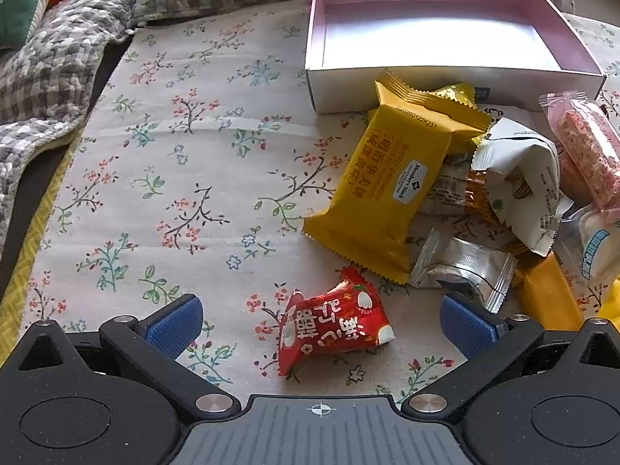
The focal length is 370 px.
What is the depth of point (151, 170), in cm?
28.3
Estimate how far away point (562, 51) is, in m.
0.282
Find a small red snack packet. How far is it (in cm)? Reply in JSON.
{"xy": [334, 327], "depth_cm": 17.5}
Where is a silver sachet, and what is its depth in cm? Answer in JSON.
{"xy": [466, 272], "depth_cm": 18.9}
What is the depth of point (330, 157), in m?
0.271
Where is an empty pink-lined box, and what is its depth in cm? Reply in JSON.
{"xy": [443, 32], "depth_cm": 33.6}
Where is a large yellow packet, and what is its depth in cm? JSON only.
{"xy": [380, 188], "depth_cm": 19.9}
